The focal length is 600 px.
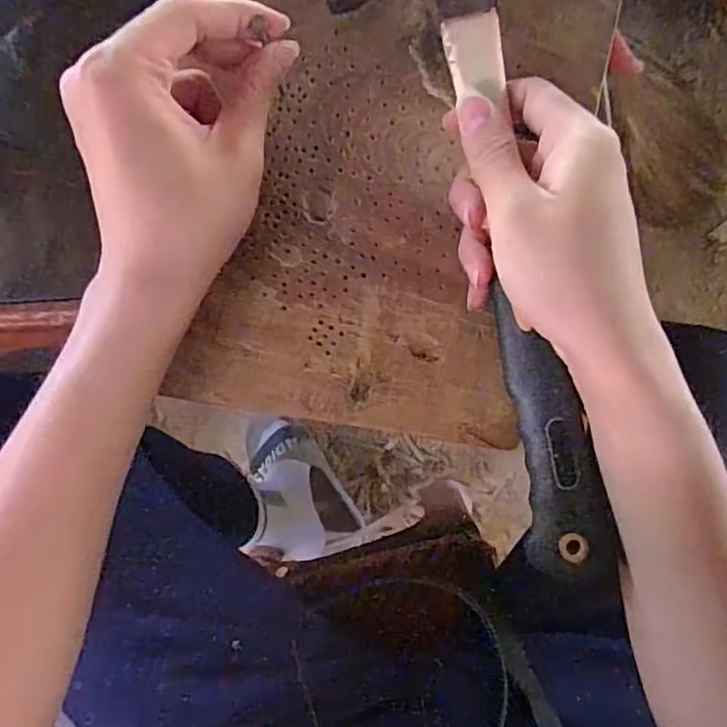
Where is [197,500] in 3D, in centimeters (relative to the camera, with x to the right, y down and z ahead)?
(-15.7, 13.1, 57.6)

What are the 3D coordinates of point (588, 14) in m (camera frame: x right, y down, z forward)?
(0.118, -0.181, 0.310)

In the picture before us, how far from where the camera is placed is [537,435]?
0.30m

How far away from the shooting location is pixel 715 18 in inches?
39.53

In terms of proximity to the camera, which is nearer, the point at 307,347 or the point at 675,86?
the point at 307,347

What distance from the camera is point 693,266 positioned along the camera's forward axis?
1022 mm

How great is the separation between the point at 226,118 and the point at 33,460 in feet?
0.56

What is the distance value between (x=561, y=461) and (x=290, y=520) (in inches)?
24.76

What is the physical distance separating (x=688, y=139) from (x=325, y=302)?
1.03 meters

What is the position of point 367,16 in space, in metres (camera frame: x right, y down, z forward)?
(0.003, -0.185, 0.327)

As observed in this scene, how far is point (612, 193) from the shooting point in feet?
0.82

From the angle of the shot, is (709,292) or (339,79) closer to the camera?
(339,79)

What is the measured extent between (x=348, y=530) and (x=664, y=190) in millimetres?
777

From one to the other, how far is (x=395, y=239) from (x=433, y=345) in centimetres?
6.0

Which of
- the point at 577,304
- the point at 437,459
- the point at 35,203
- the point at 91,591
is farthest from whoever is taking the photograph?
the point at 437,459

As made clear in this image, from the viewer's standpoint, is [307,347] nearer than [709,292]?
Yes

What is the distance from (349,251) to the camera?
0.32 m

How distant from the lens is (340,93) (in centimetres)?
32.5

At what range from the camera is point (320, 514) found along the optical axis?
894 mm

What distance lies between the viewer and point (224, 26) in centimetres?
26.6

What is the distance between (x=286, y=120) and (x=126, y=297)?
131 mm

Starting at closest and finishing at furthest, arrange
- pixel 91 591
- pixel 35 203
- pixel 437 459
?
pixel 91 591, pixel 35 203, pixel 437 459

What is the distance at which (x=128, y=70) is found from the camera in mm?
241
